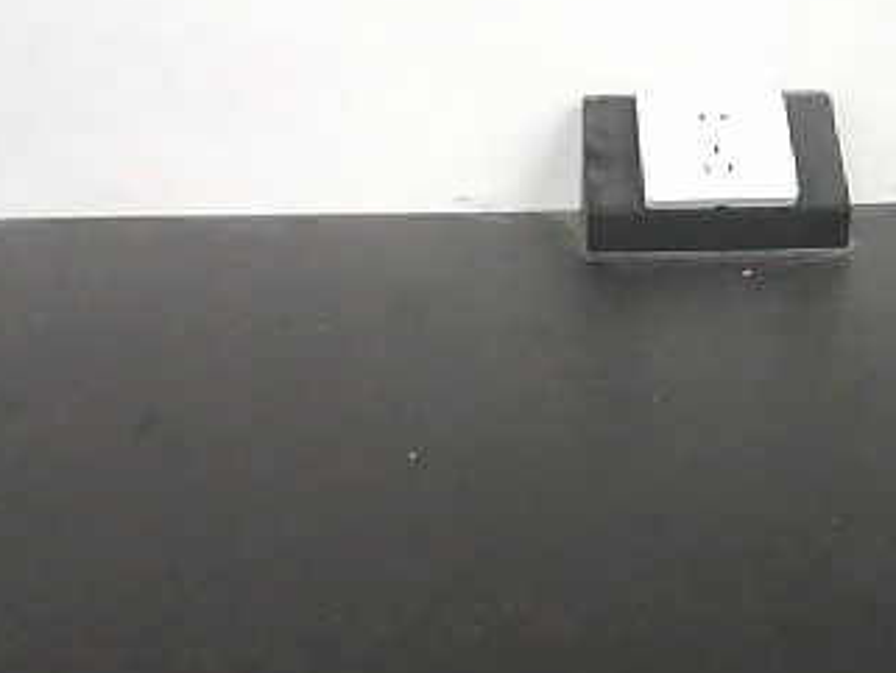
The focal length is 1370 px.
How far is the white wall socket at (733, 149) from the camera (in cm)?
78.0
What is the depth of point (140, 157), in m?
0.830
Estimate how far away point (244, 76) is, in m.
0.809
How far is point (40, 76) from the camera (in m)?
0.802
